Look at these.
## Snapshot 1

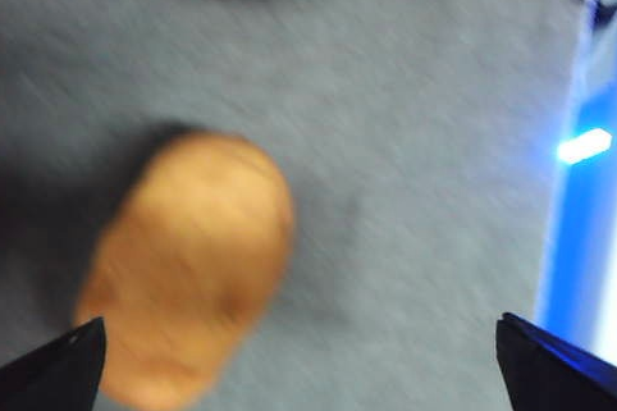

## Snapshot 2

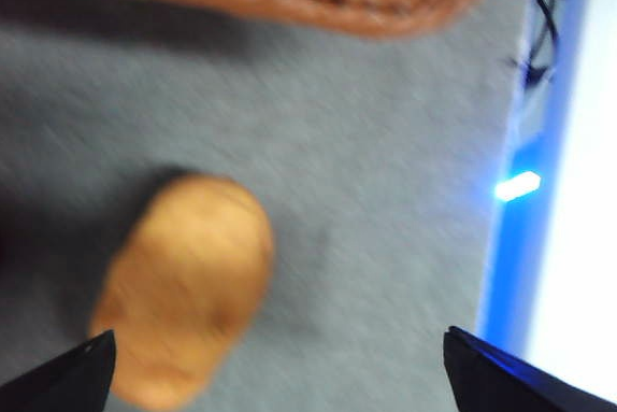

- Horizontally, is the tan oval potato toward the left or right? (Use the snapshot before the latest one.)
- Left.
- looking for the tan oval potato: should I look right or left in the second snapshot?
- Left.
